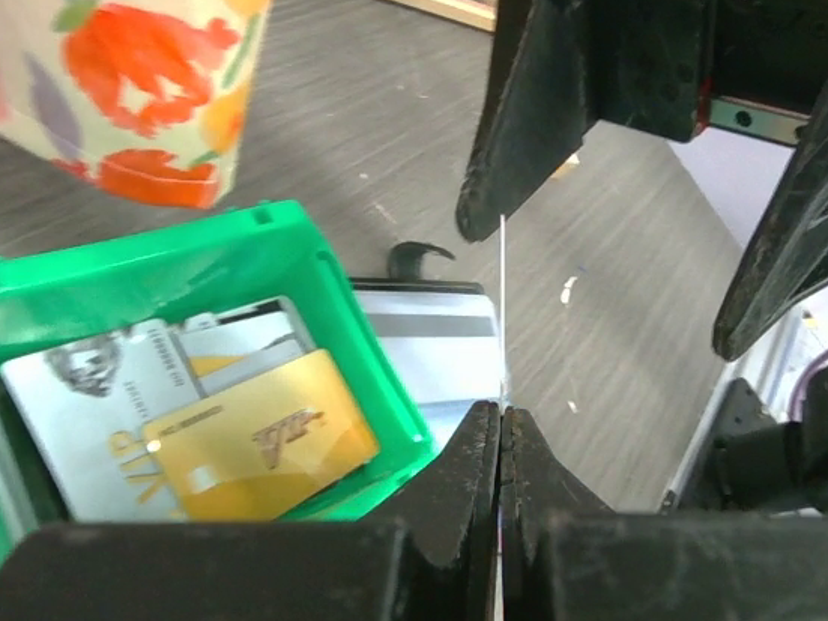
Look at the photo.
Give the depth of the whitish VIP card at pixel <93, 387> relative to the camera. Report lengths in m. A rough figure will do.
0.23 meters

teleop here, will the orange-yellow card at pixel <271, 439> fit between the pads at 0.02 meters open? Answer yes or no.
No

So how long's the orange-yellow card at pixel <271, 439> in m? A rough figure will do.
0.08 meters

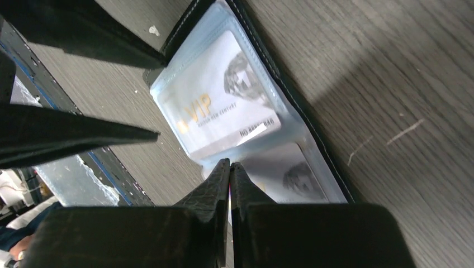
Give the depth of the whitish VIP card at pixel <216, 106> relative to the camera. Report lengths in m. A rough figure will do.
0.14 meters

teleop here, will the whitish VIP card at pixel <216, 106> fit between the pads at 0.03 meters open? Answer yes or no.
No

